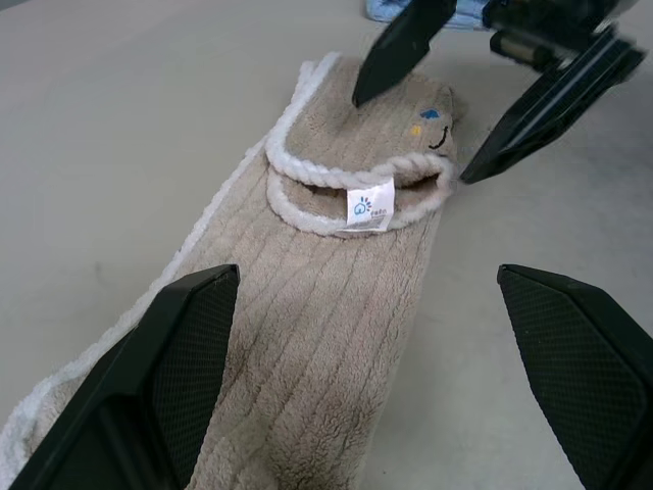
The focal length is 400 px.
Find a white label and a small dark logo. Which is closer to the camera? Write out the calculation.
White label: at (371, 208), depth ≈ 19.6 cm
Small dark logo: at (441, 142), depth ≈ 23.4 cm
Comparison: 19.6 < 23.4
Closer to the camera: white label
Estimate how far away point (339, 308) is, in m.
0.174
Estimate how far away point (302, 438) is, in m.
0.139
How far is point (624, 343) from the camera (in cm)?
6.4
